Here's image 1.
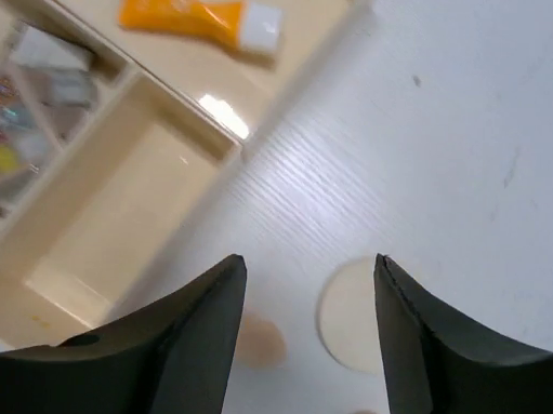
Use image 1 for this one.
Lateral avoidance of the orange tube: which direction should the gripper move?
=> Right
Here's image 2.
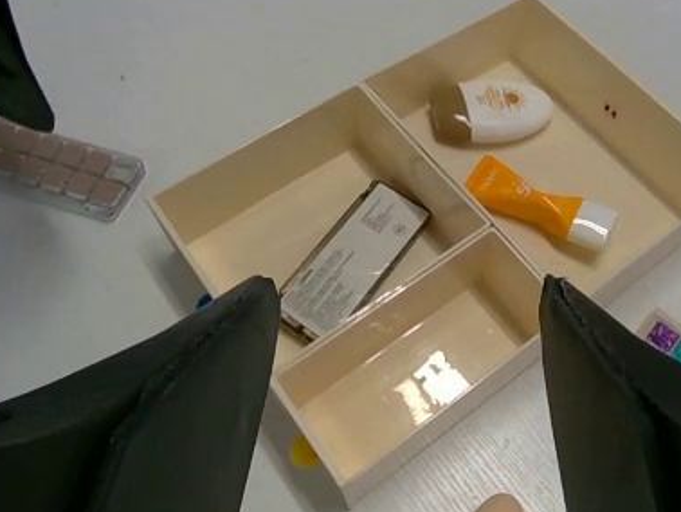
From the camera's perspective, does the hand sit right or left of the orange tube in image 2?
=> Left
